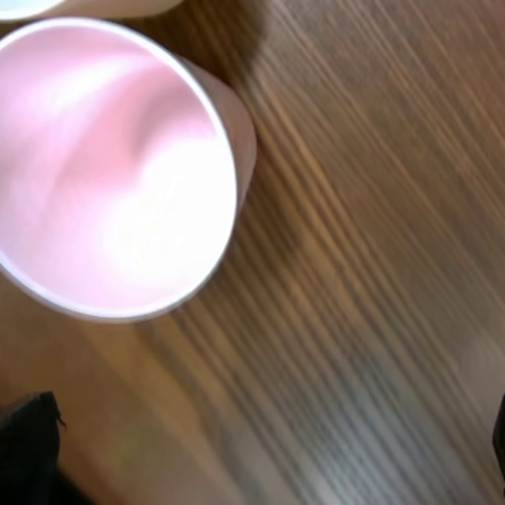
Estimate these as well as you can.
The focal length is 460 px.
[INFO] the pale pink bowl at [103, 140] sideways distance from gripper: 7cm left
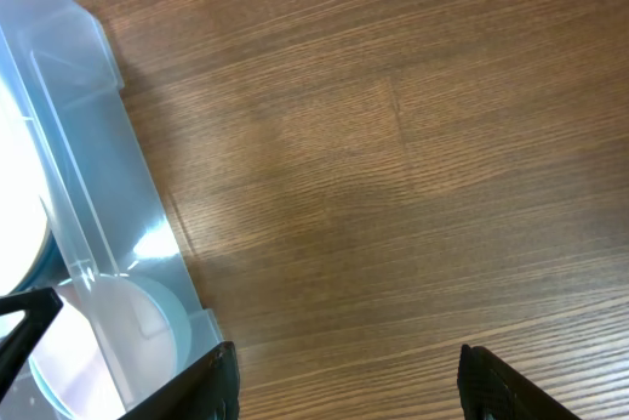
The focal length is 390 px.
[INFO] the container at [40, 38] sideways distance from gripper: 20cm left
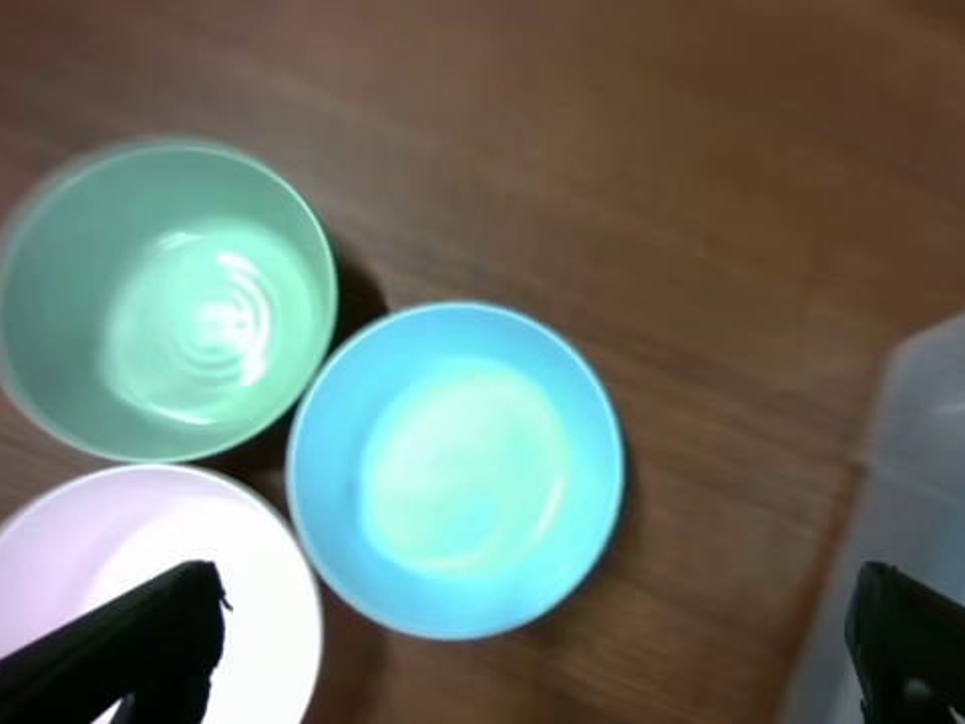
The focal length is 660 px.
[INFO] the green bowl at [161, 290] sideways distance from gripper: 16cm left
